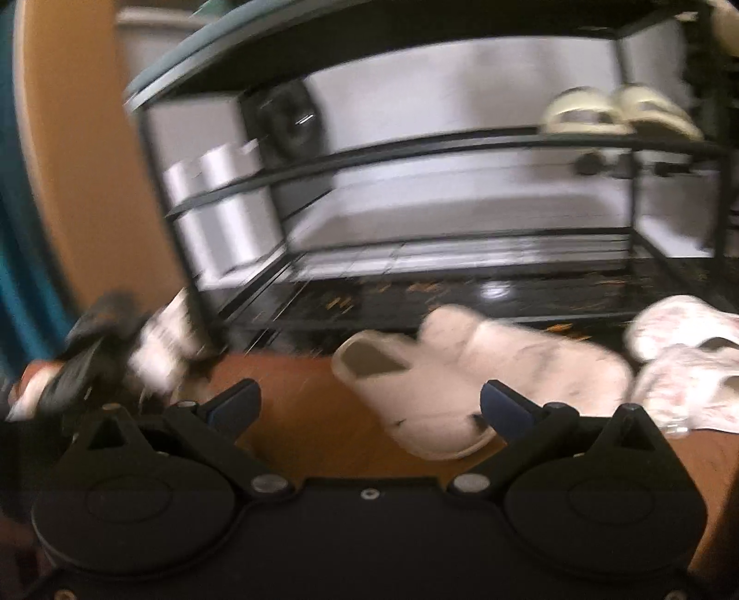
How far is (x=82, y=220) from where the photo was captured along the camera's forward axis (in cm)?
55.5

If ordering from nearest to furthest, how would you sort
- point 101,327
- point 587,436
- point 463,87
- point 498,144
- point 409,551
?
1. point 409,551
2. point 587,436
3. point 498,144
4. point 101,327
5. point 463,87

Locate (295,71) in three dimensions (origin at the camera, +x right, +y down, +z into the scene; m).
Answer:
(-0.137, -0.422, 0.514)

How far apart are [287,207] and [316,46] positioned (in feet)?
3.282

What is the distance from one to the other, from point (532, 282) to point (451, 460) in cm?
36.7

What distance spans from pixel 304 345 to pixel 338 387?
0.122 metres

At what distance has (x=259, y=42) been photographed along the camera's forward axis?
30.0 centimetres

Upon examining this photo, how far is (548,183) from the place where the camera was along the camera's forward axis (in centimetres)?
111.5

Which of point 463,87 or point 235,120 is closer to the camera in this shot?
point 235,120

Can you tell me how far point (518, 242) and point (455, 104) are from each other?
1.077 m

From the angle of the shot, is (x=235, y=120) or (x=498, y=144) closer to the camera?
(x=498, y=144)

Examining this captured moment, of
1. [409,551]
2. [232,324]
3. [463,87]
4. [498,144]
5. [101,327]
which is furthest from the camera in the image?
[463,87]

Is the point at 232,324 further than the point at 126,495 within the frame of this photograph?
Yes

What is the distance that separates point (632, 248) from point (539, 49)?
4.112ft

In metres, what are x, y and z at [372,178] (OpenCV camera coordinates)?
(0.011, -0.645, 1.706)

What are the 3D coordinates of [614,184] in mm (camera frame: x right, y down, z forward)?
(905, -442, 993)

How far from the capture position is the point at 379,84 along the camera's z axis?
4.739ft

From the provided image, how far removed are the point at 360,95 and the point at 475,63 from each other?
595 millimetres

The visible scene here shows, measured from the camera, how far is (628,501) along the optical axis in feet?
0.133

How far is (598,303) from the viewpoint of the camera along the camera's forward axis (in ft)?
1.455

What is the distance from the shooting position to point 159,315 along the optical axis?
553mm

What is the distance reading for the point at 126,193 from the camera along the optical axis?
66.7 cm

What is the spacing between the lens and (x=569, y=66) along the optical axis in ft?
3.670
